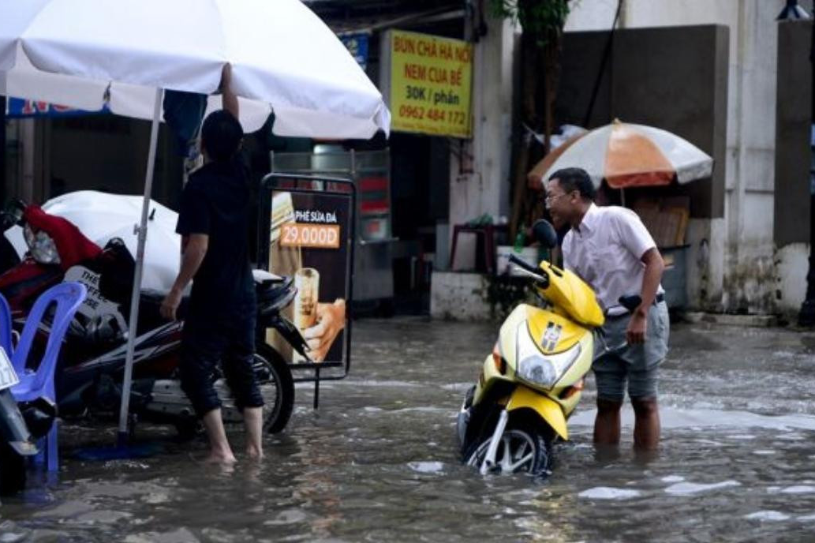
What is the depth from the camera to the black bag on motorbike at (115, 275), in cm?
1589.8
